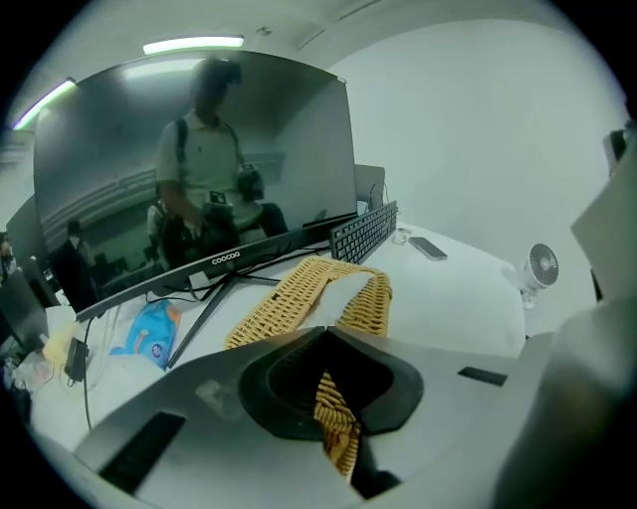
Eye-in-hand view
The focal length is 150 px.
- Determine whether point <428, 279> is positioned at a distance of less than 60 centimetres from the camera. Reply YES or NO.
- YES
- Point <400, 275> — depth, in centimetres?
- about 34.1 centimetres
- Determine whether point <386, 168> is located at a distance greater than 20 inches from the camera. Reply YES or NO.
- YES
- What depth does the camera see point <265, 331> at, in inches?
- about 5.0 inches
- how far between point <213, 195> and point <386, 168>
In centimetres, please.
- about 77.5 centimetres
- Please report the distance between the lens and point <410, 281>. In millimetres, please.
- about 320 millimetres
